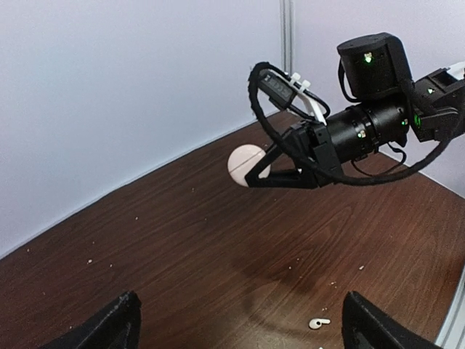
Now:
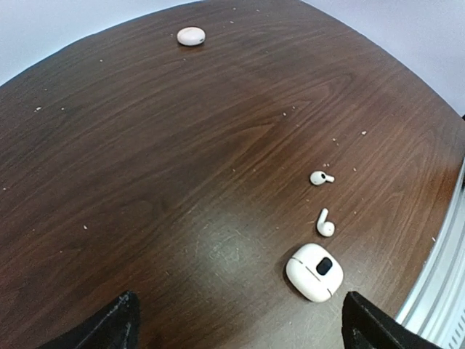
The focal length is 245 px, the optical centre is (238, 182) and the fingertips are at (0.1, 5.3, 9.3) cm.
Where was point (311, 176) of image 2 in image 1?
[309, 323]
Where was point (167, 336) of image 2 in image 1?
out of view
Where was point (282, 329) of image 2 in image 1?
out of view
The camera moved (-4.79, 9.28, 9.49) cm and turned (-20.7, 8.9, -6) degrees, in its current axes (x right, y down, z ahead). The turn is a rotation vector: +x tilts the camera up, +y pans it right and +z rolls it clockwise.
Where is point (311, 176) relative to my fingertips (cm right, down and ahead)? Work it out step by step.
In image 1: (309, 323)
Lens distortion: too large to triangulate
Depth ≈ 26.8 cm
Right of the camera ≈ 8.2 cm
Down from the camera ≈ -0.6 cm
From the fingertips = (right, down, depth) − fingertips = (8.2, -0.6, 26.8) − (0.1, 5.3, 9.3) = (8.1, -5.9, 17.5) cm
Between the fingers? no
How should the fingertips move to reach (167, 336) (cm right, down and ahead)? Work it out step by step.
In image 1: out of view, so can't triangulate
Depth ≈ 18.0 cm
Right of the camera ≈ -6.3 cm
Down from the camera ≈ 13.5 cm
From the fingertips = (right, down, depth) − fingertips = (-6.3, 13.5, 18.0) − (0.1, 5.3, 9.3) = (-6.4, 8.2, 8.7) cm
Between the fingers? no
